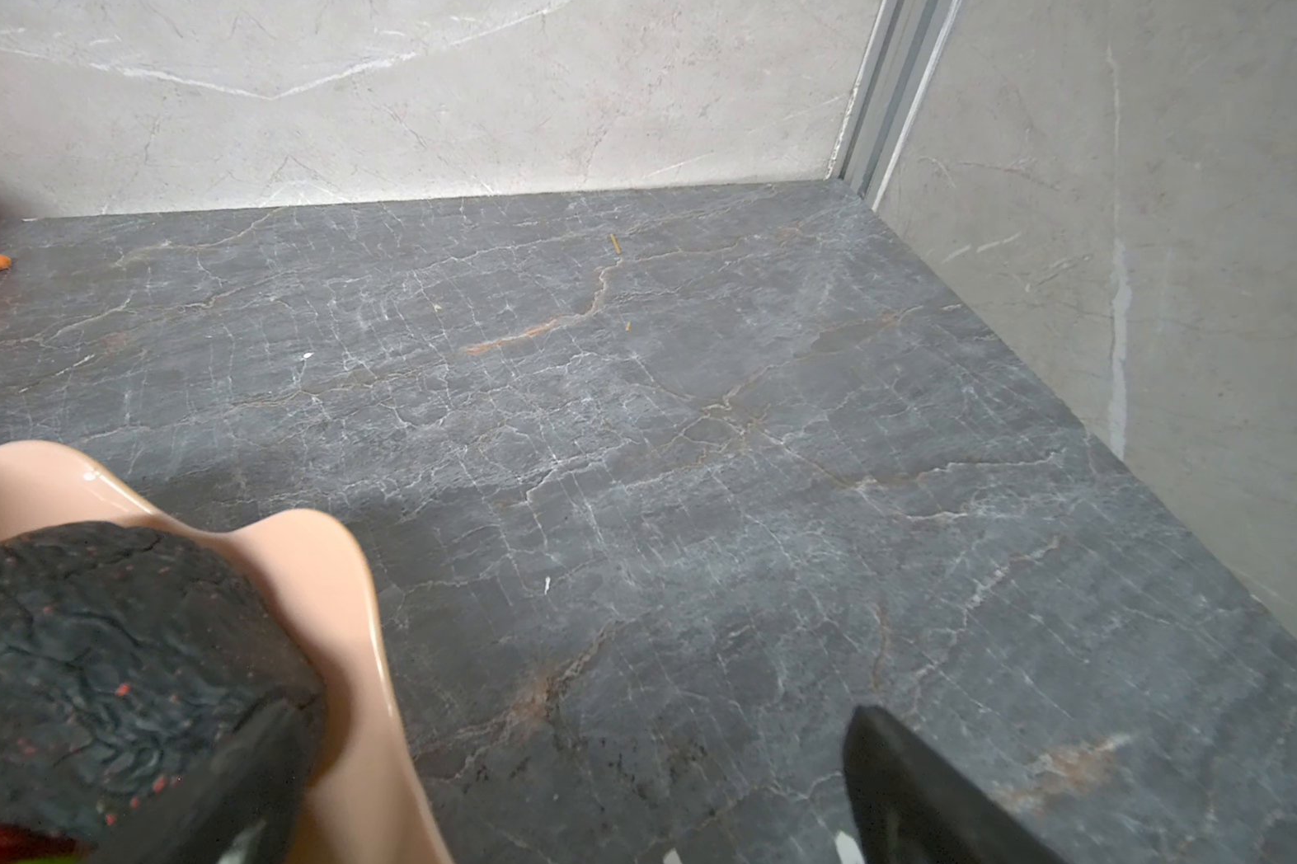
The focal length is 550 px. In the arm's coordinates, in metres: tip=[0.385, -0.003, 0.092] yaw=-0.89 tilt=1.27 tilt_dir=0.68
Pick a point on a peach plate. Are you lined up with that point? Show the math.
Peach plate: pixel (334, 623)
Where the gripper would land if it went straight down: (580, 845)
Offset right in the image ≈ -0.058 m
Offset up in the image ≈ 0.028 m
Image right, in the arm's axes = (cos(yaw), sin(yaw)) = (cos(-0.89), sin(-0.89)) = (0.629, -0.777)
Image up, in the arm's axes = (-sin(yaw), cos(yaw)) = (0.777, 0.629)
Move = offset right · image right + offset up · image up = -0.058 · (0.629, -0.777) + 0.028 · (0.777, 0.629) = (-0.015, 0.063) m
New position = tip + move = (0.385, -0.003) + (-0.015, 0.063) = (0.370, 0.060) m
Distance to move = √((-0.015)² + 0.063²) = 0.065 m
Lined up (within 0.02 m)? 0.065 ≥ 0.02, so no
